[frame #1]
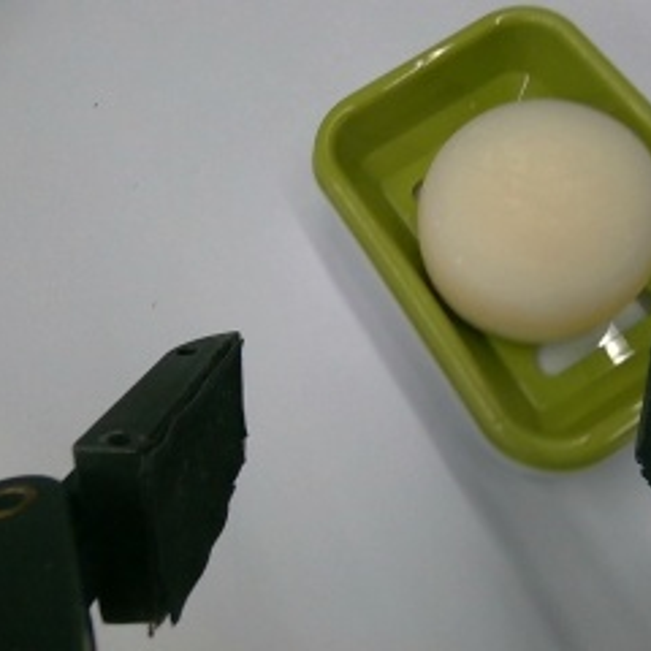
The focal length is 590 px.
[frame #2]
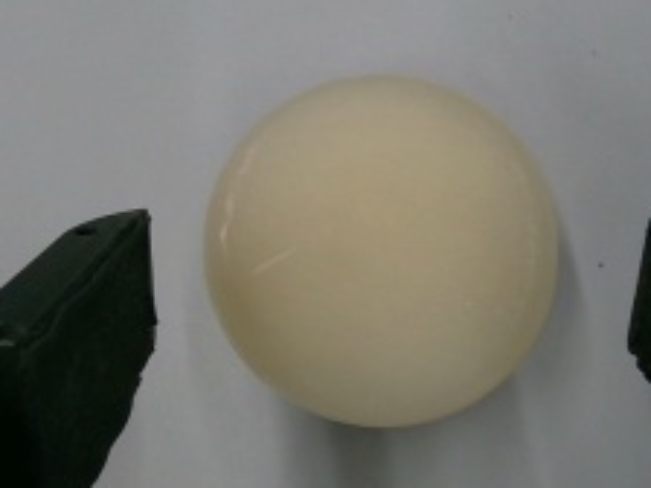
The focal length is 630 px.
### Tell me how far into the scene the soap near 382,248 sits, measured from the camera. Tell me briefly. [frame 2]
The soap near 382,248 lies at roughly 10.8 cm from the camera.

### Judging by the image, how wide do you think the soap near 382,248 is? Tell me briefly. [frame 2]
In reality, the soap near 382,248 is 6.3 cm wide.

